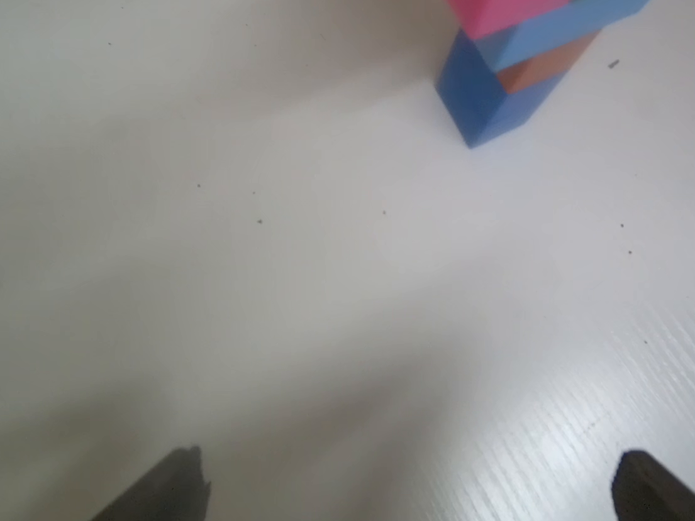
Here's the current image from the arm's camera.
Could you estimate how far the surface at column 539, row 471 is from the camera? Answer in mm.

143 millimeters

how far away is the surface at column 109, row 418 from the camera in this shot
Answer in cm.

14.2 centimeters

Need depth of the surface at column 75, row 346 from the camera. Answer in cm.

14.6 centimeters

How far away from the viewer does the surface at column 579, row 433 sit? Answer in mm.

146 millimeters

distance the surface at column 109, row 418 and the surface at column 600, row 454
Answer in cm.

16.3 centimeters

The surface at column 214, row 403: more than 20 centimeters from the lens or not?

nope

